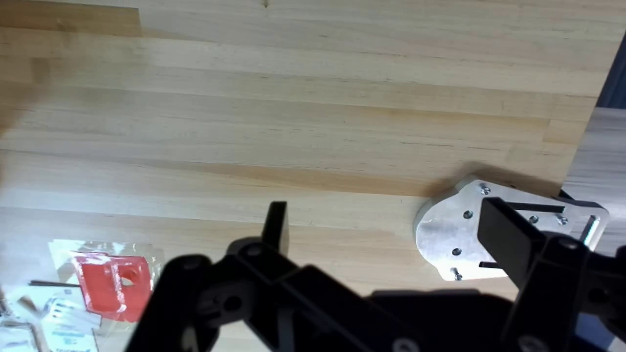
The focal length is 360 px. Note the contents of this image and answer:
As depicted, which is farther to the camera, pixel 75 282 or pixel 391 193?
pixel 75 282

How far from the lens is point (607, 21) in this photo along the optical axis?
0.429 meters

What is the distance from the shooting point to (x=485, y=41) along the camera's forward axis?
1.457ft

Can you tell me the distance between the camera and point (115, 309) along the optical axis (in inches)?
26.40

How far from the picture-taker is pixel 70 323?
691 millimetres

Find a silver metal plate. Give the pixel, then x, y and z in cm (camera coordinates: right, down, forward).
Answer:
(440, 235), at (19.3, 9.0, 55.2)

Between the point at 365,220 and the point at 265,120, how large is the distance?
0.720ft

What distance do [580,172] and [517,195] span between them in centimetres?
94.7

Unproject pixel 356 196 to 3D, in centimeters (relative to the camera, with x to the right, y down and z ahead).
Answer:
(6.3, 3.0, 54.7)

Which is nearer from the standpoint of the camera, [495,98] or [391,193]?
[495,98]

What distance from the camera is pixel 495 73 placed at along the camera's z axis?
0.460 m

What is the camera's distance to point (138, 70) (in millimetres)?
476

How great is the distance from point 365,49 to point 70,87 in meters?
0.400

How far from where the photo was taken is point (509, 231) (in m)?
0.136

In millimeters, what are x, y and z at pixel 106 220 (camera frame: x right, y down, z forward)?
(-339, 71, 584)

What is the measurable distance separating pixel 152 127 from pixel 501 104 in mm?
481

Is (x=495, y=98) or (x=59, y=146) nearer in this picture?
(x=495, y=98)

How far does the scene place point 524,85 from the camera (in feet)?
1.525
